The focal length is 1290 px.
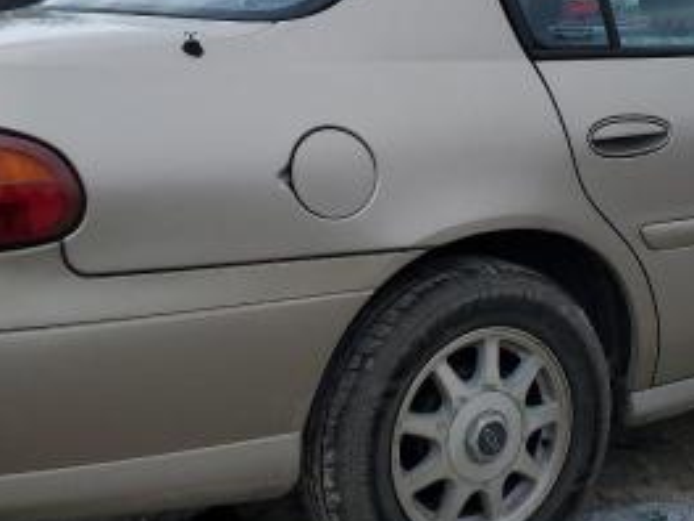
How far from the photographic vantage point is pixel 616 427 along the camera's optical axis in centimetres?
288

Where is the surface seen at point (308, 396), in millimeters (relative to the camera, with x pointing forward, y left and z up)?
(2319, 65, -242)

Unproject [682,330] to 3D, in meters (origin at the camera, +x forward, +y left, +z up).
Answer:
(2.75, -0.73, -0.15)

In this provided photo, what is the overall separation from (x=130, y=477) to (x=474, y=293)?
702 mm

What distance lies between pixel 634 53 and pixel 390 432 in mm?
962

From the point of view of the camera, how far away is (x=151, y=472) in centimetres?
223

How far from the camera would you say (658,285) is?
2.67m

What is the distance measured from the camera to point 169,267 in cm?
214

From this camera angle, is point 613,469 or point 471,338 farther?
point 613,469

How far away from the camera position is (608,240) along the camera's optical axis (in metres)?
2.57

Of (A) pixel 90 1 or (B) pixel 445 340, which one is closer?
(B) pixel 445 340

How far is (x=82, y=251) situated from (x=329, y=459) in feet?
1.98

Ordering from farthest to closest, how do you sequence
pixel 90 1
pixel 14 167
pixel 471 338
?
pixel 90 1, pixel 471 338, pixel 14 167

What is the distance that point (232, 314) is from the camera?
220 cm

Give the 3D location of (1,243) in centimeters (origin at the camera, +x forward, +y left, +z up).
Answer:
(208, 53, 3)

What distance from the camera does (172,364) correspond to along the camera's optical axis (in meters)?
2.18

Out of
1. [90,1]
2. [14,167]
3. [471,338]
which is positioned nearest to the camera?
[14,167]

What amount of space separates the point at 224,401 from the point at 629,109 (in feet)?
3.36

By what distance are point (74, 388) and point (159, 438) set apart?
0.59ft

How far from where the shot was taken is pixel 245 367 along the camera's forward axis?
7.34ft

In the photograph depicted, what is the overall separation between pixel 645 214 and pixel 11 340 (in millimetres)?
1272

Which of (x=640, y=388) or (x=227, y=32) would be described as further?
(x=640, y=388)

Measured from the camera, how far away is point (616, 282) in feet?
8.68
